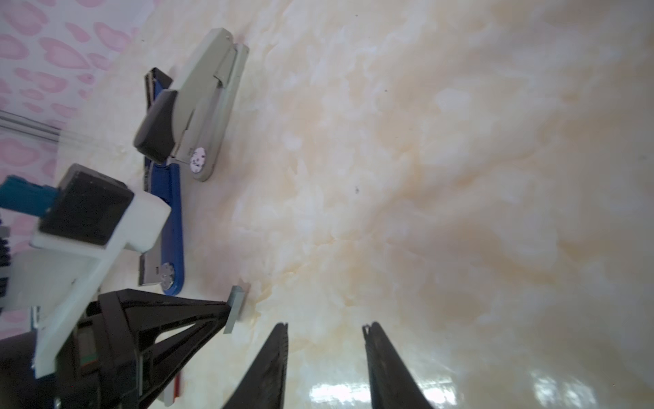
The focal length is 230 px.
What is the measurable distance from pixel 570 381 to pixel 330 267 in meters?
0.133

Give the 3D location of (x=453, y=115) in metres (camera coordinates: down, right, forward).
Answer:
(-0.054, 0.082, 0.146)

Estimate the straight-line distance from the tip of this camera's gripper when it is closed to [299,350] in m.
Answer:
0.101

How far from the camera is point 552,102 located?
0.123 metres

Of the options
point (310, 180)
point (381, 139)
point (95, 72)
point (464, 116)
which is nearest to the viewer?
point (464, 116)

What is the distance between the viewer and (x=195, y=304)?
18.1 cm

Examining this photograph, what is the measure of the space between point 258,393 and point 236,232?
185 mm

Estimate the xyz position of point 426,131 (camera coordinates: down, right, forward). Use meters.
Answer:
(-0.046, 0.068, 0.153)

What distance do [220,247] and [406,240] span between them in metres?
0.187

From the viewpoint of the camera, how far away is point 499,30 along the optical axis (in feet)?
0.459

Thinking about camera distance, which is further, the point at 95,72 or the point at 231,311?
the point at 95,72

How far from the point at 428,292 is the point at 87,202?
0.621 feet

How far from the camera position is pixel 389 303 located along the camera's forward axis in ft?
0.490

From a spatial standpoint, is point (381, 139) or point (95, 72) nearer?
point (381, 139)

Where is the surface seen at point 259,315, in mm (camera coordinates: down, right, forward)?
(91, -58, 201)

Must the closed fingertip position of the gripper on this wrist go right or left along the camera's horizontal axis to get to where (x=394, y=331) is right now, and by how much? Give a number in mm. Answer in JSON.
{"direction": "right", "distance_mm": 45}

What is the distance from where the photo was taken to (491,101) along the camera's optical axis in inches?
5.39

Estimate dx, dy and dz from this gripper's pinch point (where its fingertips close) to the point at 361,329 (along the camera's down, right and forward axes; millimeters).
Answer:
(29, 26, 62)

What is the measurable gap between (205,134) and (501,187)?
0.907 feet

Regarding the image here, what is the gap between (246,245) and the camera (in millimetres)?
220

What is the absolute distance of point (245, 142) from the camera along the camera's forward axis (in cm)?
24.2

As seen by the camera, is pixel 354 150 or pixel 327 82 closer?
pixel 354 150

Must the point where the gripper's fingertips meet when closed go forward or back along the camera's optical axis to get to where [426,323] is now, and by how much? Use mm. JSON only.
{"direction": "forward", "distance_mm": 43}

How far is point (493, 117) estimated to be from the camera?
13.5 centimetres

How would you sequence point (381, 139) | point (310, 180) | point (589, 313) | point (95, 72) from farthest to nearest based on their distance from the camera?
point (95, 72) > point (310, 180) > point (381, 139) > point (589, 313)

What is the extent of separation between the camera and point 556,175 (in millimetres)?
118
